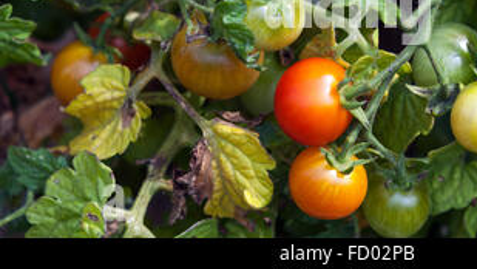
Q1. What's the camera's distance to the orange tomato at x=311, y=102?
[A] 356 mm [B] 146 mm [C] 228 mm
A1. A

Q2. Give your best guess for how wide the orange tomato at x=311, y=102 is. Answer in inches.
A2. 1.1 in

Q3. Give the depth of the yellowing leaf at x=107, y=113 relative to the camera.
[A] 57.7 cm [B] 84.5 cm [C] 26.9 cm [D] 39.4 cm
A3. D

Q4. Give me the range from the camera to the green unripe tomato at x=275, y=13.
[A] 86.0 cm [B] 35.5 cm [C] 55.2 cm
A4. B

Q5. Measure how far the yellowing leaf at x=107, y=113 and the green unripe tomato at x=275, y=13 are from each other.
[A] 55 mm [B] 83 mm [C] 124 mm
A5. B

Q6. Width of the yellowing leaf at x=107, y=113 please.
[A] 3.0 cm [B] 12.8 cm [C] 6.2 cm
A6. A

